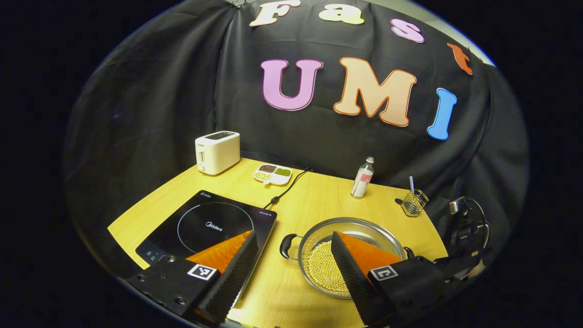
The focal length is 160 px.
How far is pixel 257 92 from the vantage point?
0.72m

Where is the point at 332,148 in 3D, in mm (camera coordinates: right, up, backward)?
(191, 82, -719)

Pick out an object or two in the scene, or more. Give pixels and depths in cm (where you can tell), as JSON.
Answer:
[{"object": "black power cord", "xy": [288, 187]}, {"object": "bench", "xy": [315, 198], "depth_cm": 55.8}, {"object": "induction cooktop", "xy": [196, 223], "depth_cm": 30.2}, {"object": "pot", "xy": [354, 232], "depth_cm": 35.1}, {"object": "white toaster", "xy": [217, 151], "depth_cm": 59.4}]

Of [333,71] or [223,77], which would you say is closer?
[333,71]

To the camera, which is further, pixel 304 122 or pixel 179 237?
pixel 304 122

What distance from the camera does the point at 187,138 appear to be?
2.367 feet

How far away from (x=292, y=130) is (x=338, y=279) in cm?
68.8

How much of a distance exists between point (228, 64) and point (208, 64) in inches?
4.80

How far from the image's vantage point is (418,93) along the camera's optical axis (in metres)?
0.46

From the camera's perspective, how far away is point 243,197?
0.52 meters

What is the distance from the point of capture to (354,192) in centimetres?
58.3

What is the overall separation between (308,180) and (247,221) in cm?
38.1

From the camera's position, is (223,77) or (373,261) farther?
(223,77)

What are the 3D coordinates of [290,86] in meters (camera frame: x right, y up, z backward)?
(-0.007, 0.412, -0.655)

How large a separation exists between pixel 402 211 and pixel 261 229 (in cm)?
54.3

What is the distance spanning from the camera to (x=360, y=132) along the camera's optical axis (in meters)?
0.65

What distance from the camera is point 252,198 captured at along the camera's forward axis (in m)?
0.52

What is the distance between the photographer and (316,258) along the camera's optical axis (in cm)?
29.8
